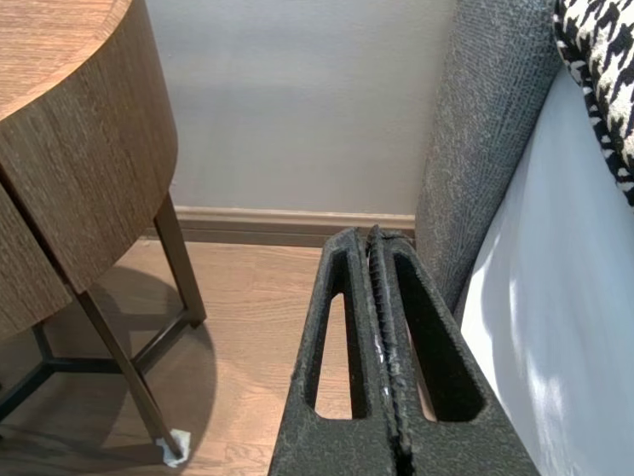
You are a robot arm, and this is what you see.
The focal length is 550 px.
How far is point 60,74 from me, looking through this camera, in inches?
11.8 in.
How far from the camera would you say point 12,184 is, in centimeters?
29.8 cm.
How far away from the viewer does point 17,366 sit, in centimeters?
82.9 cm.
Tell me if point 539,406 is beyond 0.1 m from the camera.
Yes.
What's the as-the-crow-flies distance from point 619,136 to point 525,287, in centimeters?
16.3 cm.
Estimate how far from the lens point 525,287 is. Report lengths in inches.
13.6 in.
